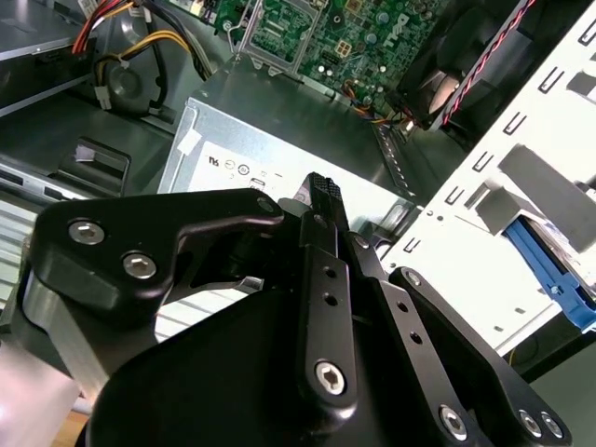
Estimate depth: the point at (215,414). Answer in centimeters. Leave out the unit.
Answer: 5.8
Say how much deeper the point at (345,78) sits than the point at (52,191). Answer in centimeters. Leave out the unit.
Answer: 9.9
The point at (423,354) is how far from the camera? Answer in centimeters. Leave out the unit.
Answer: 7.8
